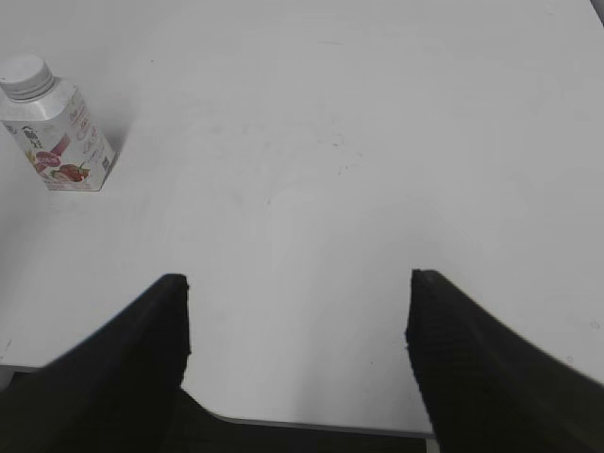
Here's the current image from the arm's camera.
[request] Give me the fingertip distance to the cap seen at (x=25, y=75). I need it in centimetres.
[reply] approx. 36.0 centimetres
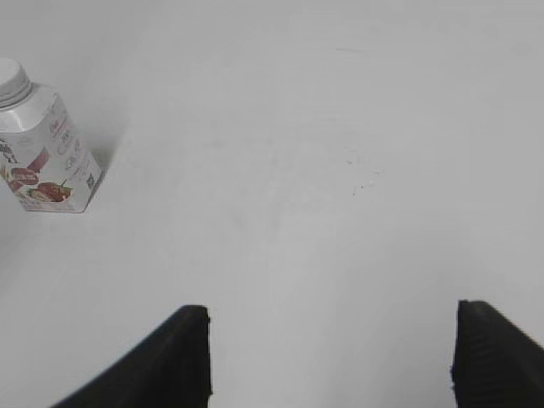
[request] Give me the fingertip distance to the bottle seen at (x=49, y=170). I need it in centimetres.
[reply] approx. 37.0 centimetres
